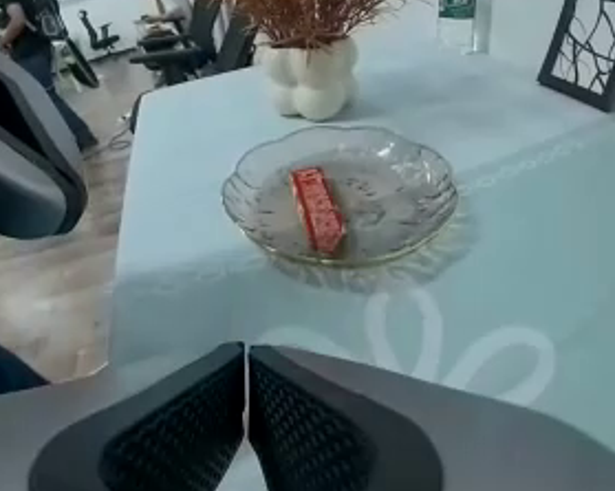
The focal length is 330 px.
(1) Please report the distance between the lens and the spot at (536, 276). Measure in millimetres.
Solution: 187 mm.
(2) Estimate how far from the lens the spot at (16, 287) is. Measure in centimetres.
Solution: 113.8 cm.
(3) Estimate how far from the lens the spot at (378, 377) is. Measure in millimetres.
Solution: 89 mm.
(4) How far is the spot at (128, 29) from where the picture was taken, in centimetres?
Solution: 365.9 cm.
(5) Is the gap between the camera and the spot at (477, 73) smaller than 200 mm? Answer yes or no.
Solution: No.
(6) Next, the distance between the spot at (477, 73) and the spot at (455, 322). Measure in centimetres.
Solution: 42.8 cm.
